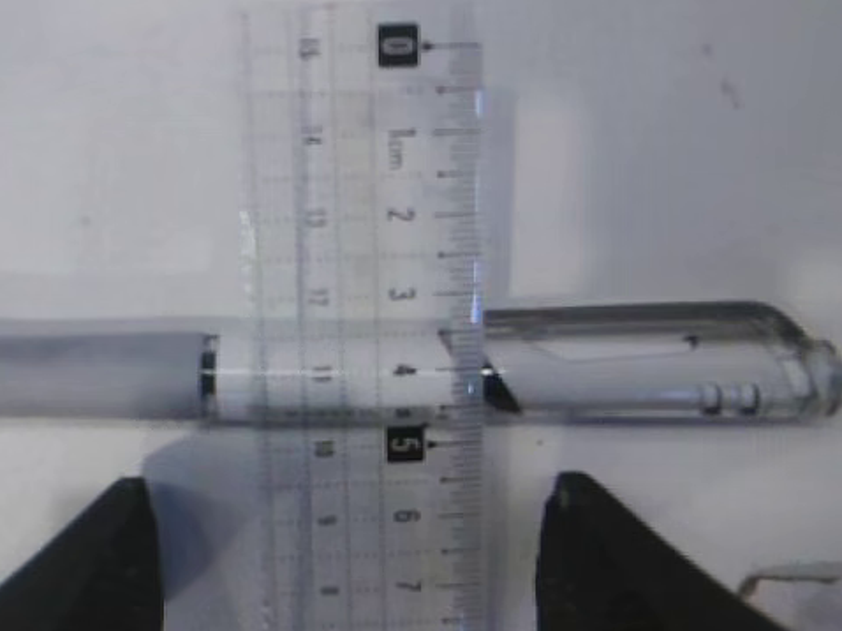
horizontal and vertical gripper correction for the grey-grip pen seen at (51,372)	1.5 inches to the left, 0.8 inches up
